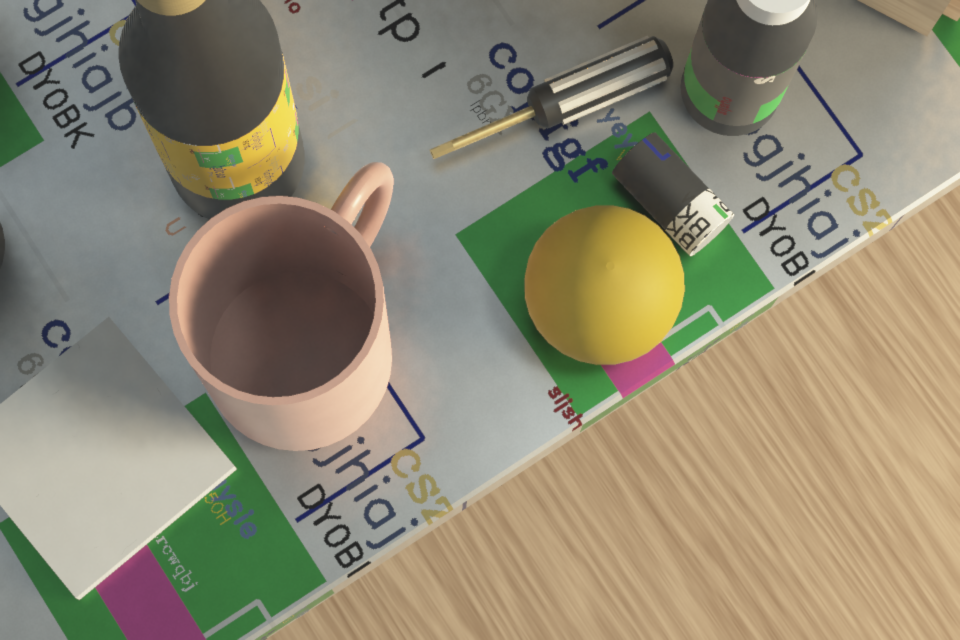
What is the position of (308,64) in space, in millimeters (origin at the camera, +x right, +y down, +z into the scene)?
(-76, -114, 901)

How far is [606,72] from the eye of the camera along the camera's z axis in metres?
0.88

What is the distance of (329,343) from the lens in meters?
0.87

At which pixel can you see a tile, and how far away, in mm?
[100, 458], 853 mm

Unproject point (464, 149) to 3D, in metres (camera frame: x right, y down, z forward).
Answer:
(-0.007, -0.075, 0.894)

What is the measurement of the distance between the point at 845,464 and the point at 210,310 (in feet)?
3.40

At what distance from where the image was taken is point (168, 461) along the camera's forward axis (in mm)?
854

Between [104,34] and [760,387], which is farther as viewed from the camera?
[760,387]

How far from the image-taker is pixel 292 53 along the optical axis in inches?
35.53

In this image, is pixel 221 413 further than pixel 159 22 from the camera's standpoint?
Yes

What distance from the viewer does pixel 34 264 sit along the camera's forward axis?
0.88 m

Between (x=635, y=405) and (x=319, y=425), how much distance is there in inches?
39.11

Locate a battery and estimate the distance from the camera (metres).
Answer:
[672, 193], 0.865 metres

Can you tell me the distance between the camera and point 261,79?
0.75 m

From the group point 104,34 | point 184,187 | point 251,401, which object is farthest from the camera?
point 104,34

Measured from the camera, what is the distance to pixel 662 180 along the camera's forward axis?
866 millimetres

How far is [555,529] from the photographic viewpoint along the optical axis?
1.76 meters

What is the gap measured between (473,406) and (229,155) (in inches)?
6.32

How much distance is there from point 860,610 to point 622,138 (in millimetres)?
953
